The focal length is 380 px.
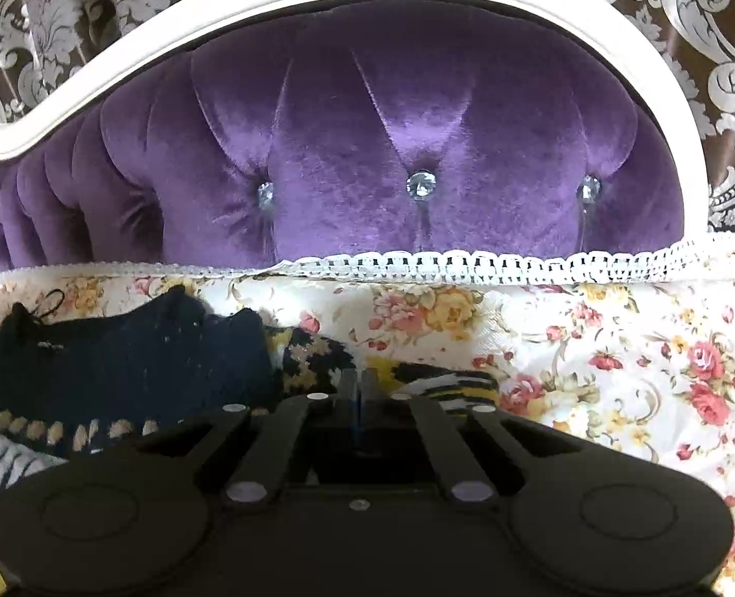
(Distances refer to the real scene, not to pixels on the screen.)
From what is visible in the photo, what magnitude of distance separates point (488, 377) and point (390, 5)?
0.629 ft

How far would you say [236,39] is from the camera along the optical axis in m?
0.177

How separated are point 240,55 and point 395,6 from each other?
0.091m

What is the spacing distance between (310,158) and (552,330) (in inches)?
5.98

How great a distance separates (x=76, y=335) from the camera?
0.192 meters

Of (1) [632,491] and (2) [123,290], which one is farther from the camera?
(2) [123,290]

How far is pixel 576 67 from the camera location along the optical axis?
0.154m

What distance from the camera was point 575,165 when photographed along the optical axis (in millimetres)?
176

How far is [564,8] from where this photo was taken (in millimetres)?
150

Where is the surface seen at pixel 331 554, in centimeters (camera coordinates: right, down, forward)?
(-0.5, 3.6, 4.4)

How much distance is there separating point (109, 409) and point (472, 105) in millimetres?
214

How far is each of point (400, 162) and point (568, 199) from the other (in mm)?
96

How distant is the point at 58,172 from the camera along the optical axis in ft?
0.754

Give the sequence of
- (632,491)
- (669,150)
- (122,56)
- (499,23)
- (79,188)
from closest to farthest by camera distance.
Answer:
(632,491)
(499,23)
(669,150)
(122,56)
(79,188)

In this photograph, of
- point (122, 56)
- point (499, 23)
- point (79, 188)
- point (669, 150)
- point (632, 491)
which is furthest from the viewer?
point (79, 188)

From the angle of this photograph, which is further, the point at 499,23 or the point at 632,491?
the point at 499,23

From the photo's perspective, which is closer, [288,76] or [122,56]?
[288,76]

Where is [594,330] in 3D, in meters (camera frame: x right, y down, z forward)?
(0.112, 0.016, 0.164)

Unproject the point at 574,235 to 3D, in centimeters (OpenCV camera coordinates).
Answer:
(12.1, -3.6, 19.8)

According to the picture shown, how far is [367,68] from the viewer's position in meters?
0.167

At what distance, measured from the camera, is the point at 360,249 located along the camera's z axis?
0.679ft

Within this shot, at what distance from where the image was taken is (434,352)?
167 millimetres

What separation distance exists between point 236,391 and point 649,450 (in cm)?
16.3
